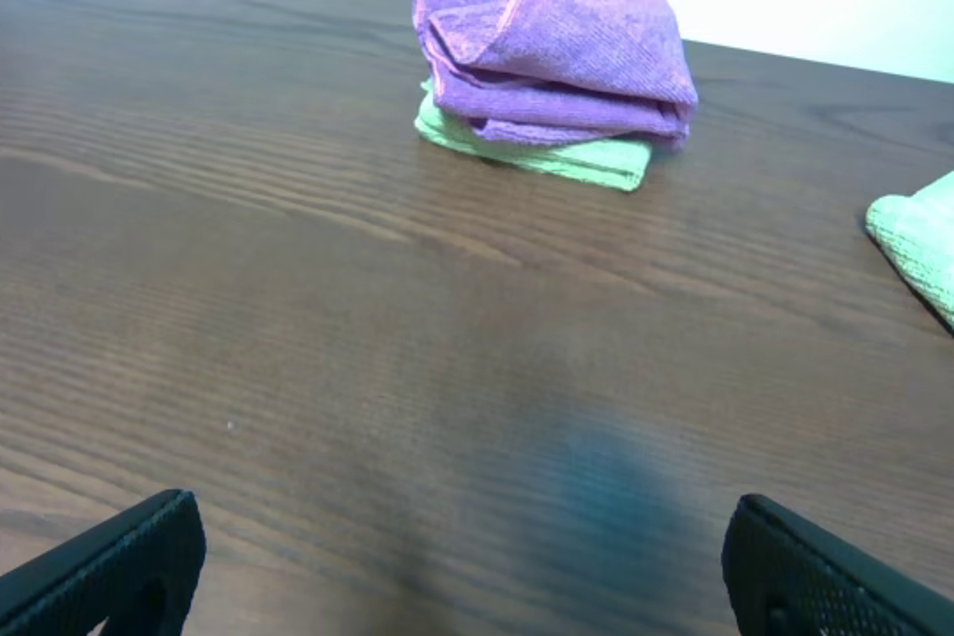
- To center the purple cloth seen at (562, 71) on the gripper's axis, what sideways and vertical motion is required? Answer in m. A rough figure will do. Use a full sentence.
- The in-plane displacement from the gripper axis to the purple cloth seen at (562, 71) amounts to 0.06 m right and 0.06 m up.
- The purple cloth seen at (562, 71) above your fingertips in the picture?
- Yes.
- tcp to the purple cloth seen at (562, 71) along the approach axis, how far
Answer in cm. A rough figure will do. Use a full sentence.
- The remaining forward travel before the fingers are even with the purple cloth seen at (562, 71) is 26 cm.
